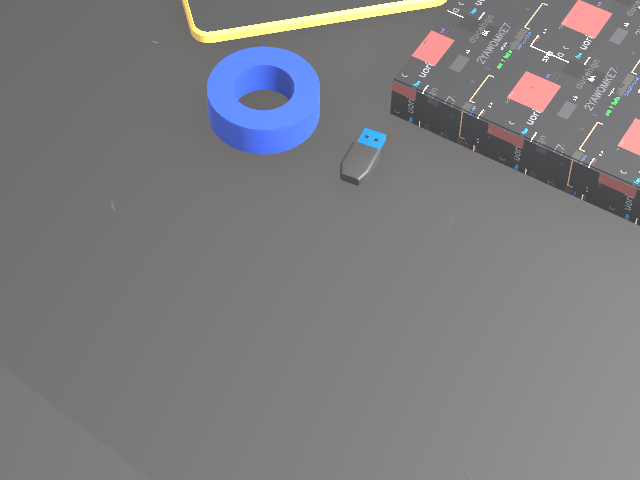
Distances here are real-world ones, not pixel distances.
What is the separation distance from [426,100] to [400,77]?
0.02 metres

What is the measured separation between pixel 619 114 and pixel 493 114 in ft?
0.21

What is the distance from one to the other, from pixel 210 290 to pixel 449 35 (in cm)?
19.3

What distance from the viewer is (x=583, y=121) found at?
2.975 ft

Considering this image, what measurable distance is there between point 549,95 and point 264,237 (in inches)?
6.44

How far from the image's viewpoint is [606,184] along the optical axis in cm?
89.1

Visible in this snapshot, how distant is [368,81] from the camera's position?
0.96 m

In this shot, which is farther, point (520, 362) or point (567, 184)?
point (567, 184)

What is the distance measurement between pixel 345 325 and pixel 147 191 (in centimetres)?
12.8

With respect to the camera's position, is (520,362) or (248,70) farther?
(248,70)

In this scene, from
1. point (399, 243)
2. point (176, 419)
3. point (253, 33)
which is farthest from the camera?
point (253, 33)

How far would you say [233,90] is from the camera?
3.061 feet

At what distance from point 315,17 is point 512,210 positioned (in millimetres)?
161

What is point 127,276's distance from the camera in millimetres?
874

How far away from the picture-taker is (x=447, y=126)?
925 millimetres

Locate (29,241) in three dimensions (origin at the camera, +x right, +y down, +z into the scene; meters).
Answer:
(-0.143, 0.001, 0.886)

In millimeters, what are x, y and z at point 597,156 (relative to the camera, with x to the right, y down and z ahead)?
(137, -41, 892)

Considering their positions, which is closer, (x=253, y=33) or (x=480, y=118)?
(x=480, y=118)

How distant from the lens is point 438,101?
91.5cm

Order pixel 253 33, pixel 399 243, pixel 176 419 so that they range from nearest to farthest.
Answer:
pixel 176 419 → pixel 399 243 → pixel 253 33

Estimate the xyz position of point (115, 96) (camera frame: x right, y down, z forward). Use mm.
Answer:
(-107, -75, 947)

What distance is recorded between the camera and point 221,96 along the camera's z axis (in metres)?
0.92

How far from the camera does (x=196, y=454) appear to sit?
81.2cm
